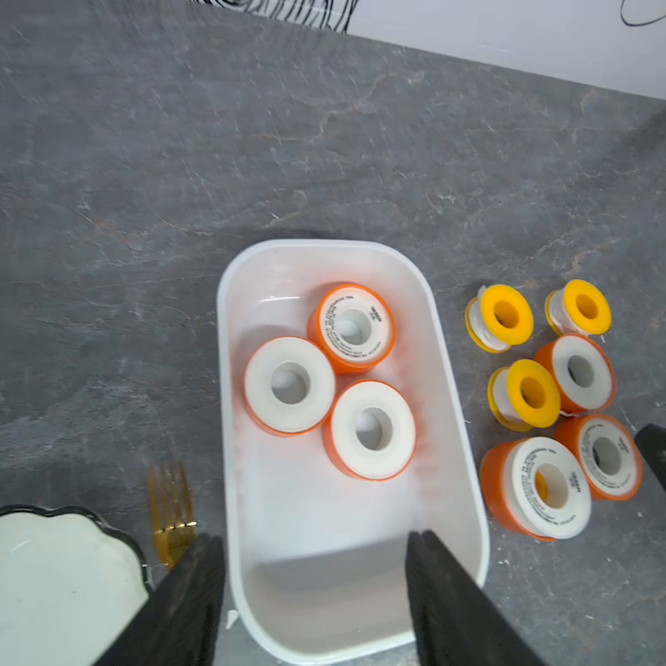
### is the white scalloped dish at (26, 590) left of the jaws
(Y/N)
Y

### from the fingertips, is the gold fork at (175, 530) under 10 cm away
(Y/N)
N

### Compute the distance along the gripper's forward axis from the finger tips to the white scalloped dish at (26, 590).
about 7.1 cm

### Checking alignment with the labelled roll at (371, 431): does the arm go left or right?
right

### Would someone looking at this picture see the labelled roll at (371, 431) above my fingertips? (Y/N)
Y

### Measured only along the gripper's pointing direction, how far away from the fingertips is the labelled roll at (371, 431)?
about 17.4 cm

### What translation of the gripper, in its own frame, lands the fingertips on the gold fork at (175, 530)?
9.4 cm left / 13.7 cm down / 10.8 cm forward

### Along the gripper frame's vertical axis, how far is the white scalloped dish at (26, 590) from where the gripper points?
13.8 cm down

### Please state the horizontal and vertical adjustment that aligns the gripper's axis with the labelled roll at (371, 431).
4.6 cm right / 11.2 cm down

